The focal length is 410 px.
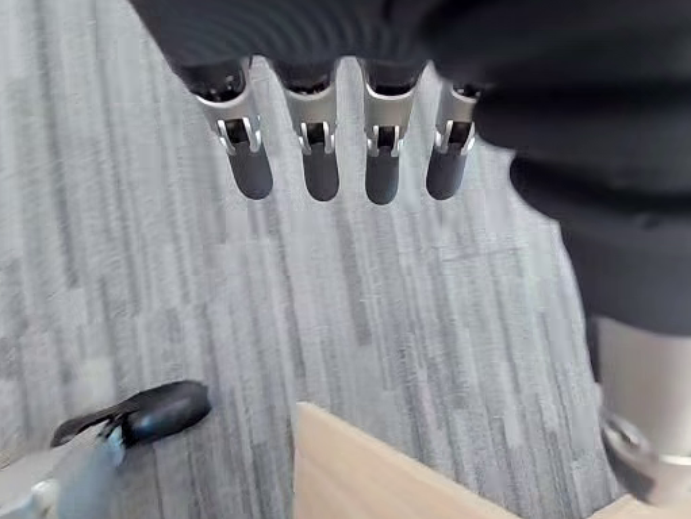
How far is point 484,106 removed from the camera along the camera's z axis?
0.061m

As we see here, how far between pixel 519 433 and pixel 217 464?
1.960 feet

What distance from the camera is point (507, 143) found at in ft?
0.200

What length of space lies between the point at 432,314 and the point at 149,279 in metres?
0.495

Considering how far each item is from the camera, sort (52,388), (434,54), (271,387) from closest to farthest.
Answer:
1. (434,54)
2. (52,388)
3. (271,387)

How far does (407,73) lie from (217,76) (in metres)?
0.051

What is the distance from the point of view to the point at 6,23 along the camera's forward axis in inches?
23.67

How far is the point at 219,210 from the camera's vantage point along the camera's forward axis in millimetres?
673

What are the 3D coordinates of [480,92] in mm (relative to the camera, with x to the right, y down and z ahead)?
(21, -25, 62)

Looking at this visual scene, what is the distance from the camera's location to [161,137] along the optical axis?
656 mm

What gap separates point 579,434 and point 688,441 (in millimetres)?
1029

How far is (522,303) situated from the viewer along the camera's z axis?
891mm

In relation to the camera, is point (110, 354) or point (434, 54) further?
point (110, 354)

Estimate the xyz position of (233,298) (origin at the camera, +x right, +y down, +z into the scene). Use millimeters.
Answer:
(-175, 60, 660)

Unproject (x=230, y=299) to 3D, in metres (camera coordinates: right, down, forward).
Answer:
(-0.179, 0.062, 0.659)

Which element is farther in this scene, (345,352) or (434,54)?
(345,352)

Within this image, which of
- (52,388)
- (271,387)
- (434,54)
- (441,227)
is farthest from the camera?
(441,227)

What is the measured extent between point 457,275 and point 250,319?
0.422 metres

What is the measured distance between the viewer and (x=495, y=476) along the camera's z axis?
797 millimetres

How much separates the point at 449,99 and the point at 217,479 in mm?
651

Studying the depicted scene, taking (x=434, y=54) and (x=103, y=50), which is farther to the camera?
(x=103, y=50)

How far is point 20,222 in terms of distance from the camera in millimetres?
577

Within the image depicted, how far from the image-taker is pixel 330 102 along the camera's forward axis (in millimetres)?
142
